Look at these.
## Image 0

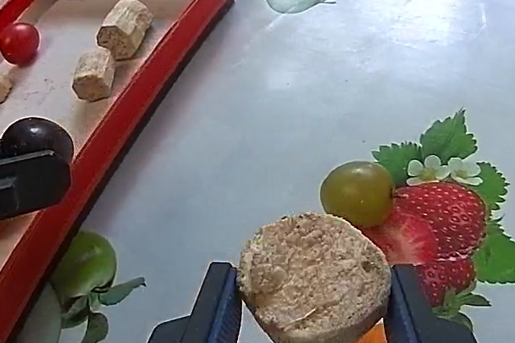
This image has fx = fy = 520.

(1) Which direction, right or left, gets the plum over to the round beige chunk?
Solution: Right.
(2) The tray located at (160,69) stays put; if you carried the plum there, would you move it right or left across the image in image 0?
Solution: Right.
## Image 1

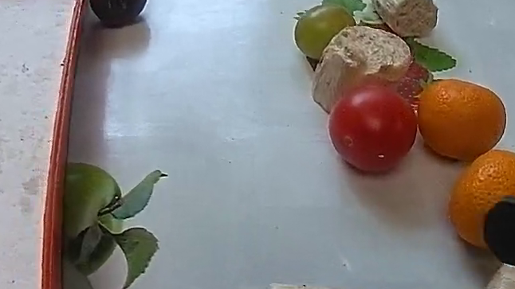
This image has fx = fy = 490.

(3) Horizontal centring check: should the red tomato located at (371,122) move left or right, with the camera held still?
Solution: Left.
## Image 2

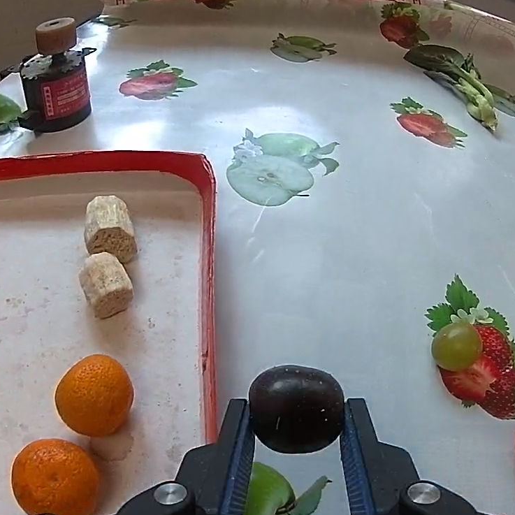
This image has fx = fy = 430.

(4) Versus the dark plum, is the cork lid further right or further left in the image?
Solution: Left.
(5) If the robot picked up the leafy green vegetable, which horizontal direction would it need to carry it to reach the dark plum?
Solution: Left.
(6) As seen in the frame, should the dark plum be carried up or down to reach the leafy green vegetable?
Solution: Up.
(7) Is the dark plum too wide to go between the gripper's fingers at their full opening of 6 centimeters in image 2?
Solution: No.
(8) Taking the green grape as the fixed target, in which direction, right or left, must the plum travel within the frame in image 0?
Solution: Right.
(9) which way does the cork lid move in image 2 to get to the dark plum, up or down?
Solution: Down.
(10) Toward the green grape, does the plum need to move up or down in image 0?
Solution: Down.
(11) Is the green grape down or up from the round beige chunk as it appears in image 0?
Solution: Up.
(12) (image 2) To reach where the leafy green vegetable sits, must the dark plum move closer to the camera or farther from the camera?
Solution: Farther.
